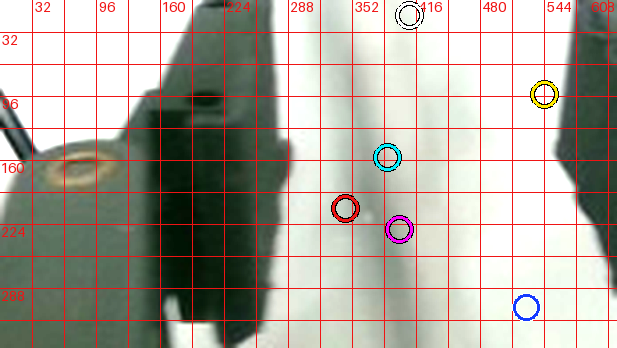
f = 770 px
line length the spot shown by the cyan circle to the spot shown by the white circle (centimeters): 2.2
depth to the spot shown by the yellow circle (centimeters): 11.8
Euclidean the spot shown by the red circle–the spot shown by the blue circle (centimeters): 3.4
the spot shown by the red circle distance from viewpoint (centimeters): 11.9
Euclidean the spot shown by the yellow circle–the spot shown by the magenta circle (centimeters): 3.1
